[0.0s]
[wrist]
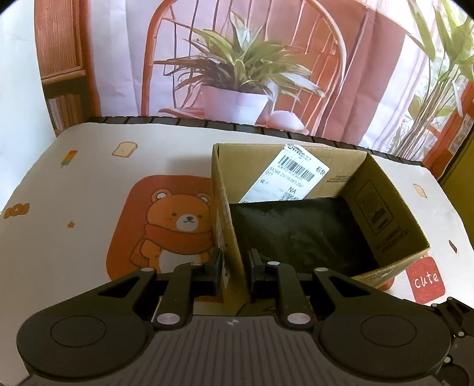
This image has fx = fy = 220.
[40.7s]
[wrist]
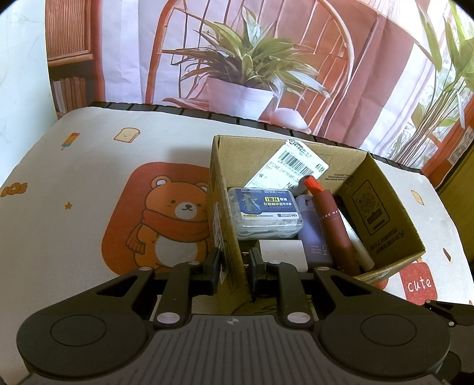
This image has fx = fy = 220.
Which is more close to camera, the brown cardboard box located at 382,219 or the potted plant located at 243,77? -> brown cardboard box
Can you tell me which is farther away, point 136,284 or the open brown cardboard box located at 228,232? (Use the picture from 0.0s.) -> open brown cardboard box located at 228,232
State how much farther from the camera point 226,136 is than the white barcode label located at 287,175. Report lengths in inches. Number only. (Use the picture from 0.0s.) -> 5.9
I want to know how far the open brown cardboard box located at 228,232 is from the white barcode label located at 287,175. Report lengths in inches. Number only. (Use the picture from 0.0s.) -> 5.4
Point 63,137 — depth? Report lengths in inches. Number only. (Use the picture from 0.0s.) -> 14.2
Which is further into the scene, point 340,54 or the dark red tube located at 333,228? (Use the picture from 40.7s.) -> point 340,54
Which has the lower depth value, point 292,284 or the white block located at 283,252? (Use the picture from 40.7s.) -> point 292,284
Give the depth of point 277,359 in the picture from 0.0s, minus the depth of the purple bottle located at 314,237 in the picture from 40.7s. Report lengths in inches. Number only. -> -7.1
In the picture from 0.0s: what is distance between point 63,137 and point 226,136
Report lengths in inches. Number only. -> 14.2
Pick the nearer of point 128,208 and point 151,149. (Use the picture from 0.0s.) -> point 128,208
